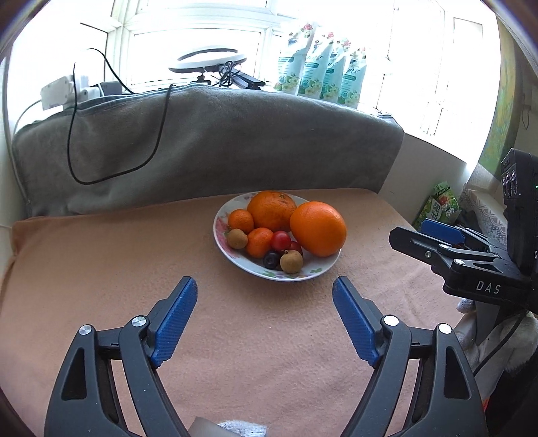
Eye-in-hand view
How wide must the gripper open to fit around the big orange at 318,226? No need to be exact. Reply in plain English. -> Measured across, the big orange at 318,226 comes to 7 centimeters.
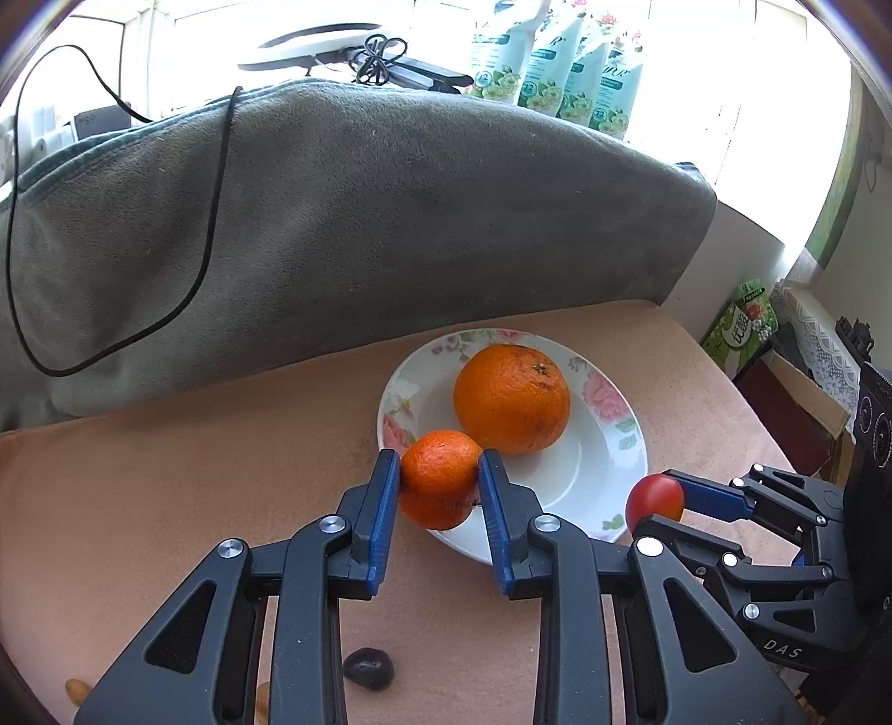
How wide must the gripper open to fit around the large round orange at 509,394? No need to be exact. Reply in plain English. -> Measured across, the large round orange at 509,394 comes to 7 centimeters.
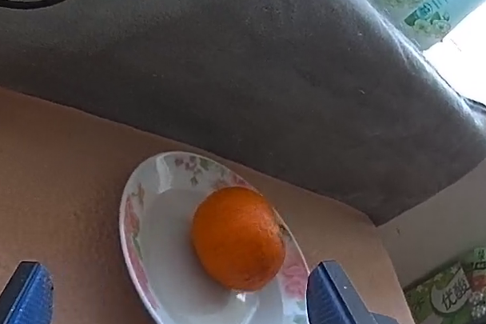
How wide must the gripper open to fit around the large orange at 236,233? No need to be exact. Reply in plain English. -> Measured across, the large orange at 236,233 comes to 6 centimeters.
